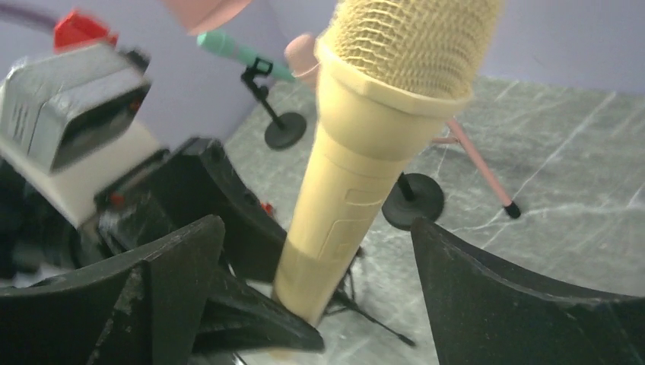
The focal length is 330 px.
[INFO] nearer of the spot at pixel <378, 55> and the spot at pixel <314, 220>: The spot at pixel <378, 55>.
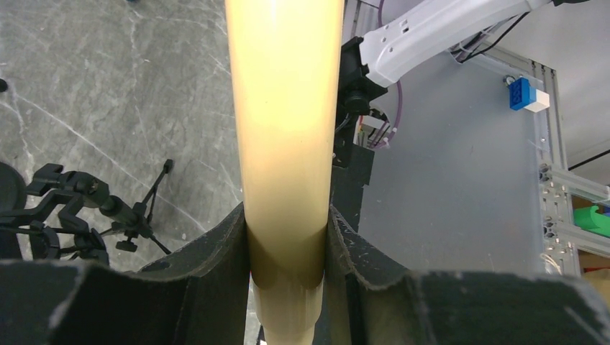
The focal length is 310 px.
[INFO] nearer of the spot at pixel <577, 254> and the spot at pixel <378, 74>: The spot at pixel <378, 74>.
